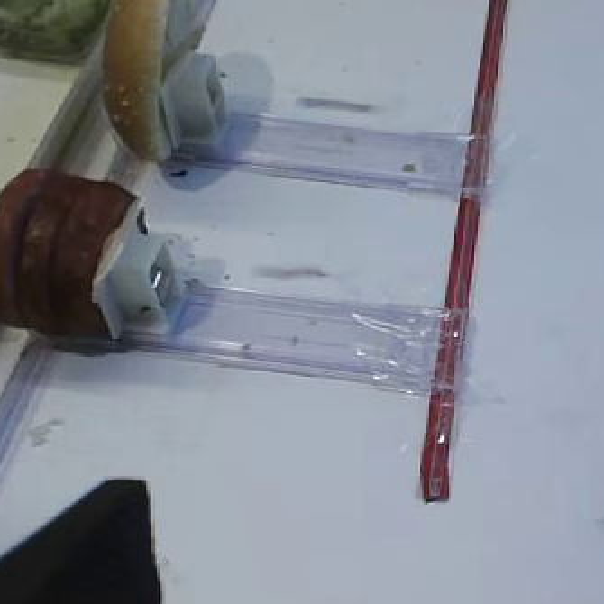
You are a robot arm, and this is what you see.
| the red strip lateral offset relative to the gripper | 0.007 m to the right |
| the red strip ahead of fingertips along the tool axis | 0.219 m |
